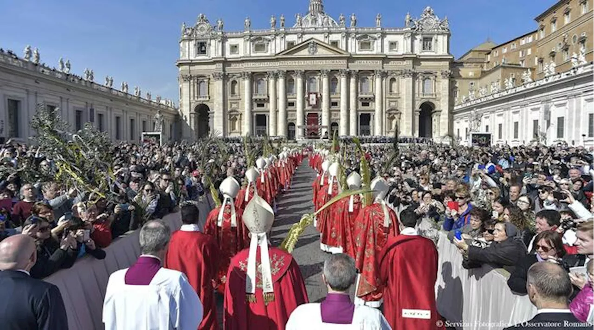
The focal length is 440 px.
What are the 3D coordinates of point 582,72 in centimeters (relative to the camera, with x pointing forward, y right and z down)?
(2683, 1759, -571)

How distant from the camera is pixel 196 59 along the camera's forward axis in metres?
65.2

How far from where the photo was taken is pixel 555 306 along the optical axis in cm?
247

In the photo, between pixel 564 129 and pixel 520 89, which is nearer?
pixel 564 129

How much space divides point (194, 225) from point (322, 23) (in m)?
68.1

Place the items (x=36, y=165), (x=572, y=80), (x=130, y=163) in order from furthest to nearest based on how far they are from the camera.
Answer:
(x=572, y=80)
(x=130, y=163)
(x=36, y=165)

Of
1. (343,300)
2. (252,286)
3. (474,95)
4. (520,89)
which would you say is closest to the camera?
(343,300)

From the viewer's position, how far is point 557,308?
2.46 meters

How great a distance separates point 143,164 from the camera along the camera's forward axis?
1645cm

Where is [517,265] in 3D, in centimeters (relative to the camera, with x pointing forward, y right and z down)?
(407, 206, 94)

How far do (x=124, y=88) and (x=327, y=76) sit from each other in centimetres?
2771

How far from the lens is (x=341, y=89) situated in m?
62.7

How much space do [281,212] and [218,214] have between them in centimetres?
780

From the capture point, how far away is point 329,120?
207ft

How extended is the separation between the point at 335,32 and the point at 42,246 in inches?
2479

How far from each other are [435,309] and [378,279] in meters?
0.87

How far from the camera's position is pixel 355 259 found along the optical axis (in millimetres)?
7227

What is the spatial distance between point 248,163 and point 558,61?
47.7 meters

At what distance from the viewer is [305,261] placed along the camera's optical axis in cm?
864

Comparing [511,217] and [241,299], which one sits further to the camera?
[511,217]

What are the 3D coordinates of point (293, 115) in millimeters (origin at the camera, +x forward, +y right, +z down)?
(64188, -581, -7246)

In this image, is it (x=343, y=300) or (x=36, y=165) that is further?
(x=36, y=165)

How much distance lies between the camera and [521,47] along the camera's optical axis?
5822 centimetres
